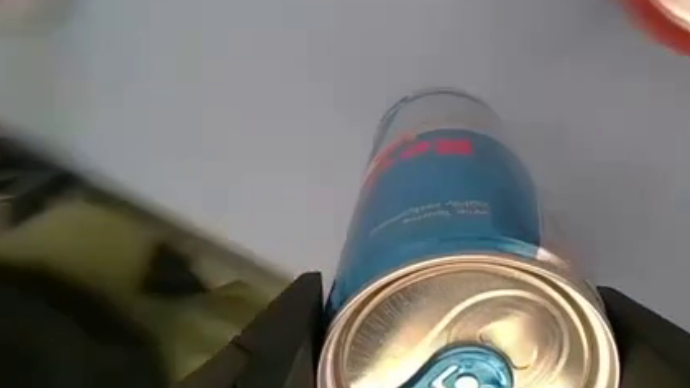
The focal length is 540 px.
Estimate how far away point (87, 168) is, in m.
0.33
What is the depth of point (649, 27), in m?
0.21
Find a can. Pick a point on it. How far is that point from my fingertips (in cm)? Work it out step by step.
Where the fingertips would meet: pixel (471, 315), depth ≈ 10.9 cm
Can: pixel (469, 370), depth ≈ 9.1 cm
Forward = object depth - fingertip depth = 9.1 - 10.9 = -1.8 cm
Right of the fingertips ≈ -0.2 cm
Down from the fingertips ≈ 0.7 cm
Total distance = √(forward² + right² + down²) = √((-1.8)² + (-0.2)² + 0.7²) = 1.9 cm
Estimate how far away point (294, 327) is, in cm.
8.3
